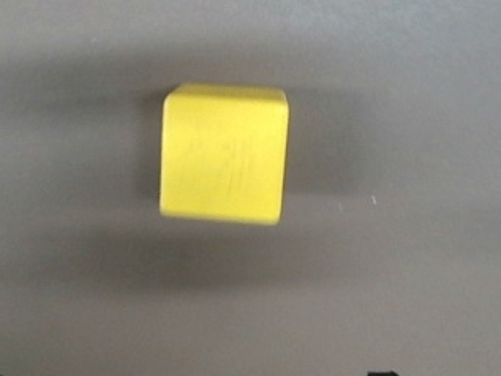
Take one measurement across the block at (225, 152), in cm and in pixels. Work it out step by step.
True span ≈ 5.3 cm
Edge pixels: (160, 148), (286, 157)
Span in pixels = √((286 − 160)² + (157 − 148)²) = 126 px
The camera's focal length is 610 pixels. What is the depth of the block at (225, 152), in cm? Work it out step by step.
Distance = focal length × true span ÷ span in pixels = 610 × 5.3 ÷ 126 = 25.7 cm
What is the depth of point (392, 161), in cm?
29.8
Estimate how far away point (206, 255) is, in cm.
31.3
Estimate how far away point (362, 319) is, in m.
0.317
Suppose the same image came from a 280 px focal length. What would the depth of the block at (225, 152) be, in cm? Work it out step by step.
Distance = focal length × true span ÷ span in pixels = 280 × 5.3 ÷ 126 = 11.8 cm
